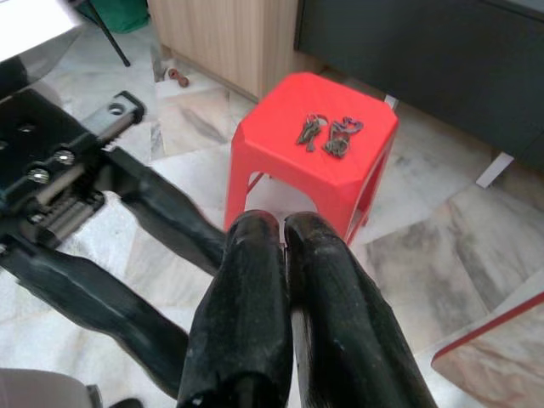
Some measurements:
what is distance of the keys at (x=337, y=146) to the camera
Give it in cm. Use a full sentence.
From where the picture was taken, the keys at (x=337, y=146) is about 63.1cm away.
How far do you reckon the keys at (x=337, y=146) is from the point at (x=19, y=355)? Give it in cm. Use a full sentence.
The distance separating the keys at (x=337, y=146) and the point at (x=19, y=355) is roughly 87.9cm.
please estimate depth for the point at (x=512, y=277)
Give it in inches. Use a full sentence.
Relative to the camera, the point at (x=512, y=277) sits at a depth of 38.2in.
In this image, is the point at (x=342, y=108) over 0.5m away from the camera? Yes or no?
yes
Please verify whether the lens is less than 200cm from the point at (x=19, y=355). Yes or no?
yes
